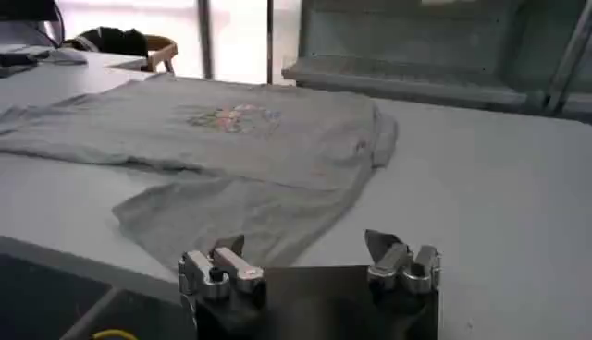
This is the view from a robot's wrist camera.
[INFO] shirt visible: Yes.
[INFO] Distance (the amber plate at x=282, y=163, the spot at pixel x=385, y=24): Not in view.
